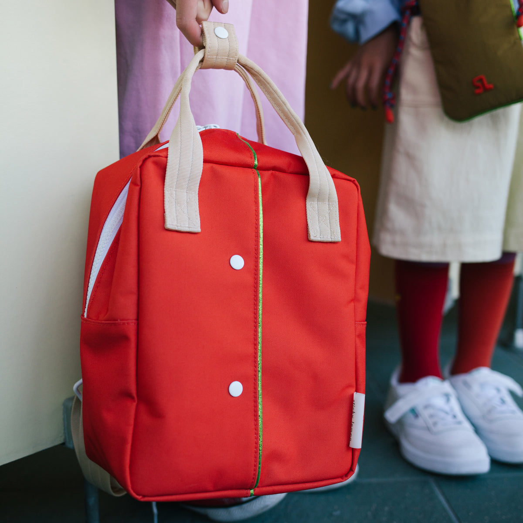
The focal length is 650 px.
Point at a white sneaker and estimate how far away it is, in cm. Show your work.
Position in the image: (433, 428)
Edges: (390, 378), (476, 473)
Size in pixels = √((476 − 390)² + (473 − 378)²) = 128 px
Physical size ≈ 16.1 cm
Distance = focal length × physical size ÷ size in pixels = 650 × 16.1 ÷ 128 = 81.8 cm
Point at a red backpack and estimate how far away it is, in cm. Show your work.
Position in the image: (223, 311)
Edges: (212, 494), (230, 26)
Size in pixels = √((230 − 212)² + (494 − 26)²) = 468 px
Physical size ≈ 40.5 cm
Distance = focal length × physical size ÷ size in pixels = 650 × 40.5 ÷ 468 = 56.2 cm
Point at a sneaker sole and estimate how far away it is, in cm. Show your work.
Position in the image: (438, 460)
Edges: (387, 427), (487, 471)
Size in pixels = √((487 − 387)² + (471 − 427)²) = 109 px
Physical size ≈ 13.3 cm
Distance = focal length × physical size ÷ size in pixels = 650 × 13.3 ÷ 109 = 79.3 cm
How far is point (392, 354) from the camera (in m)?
1.181
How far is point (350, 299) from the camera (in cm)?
60.2
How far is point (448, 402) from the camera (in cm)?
84.4
